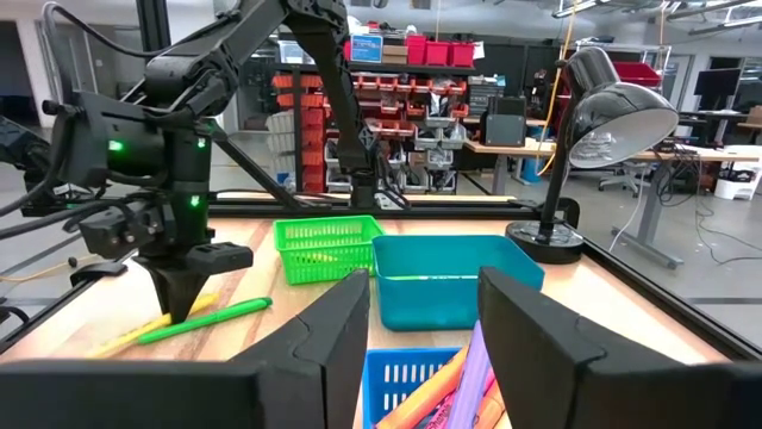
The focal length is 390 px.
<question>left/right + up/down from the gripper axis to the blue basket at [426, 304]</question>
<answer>3.5 cm to the right, 17.3 cm down</answer>
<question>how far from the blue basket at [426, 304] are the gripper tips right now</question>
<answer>about 30.7 cm</answer>
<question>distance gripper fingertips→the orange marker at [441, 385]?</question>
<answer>about 19.6 cm</answer>
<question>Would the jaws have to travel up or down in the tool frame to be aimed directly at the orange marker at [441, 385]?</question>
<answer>down</answer>
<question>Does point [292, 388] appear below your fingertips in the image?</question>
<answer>yes</answer>
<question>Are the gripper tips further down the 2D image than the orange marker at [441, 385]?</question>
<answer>no</answer>
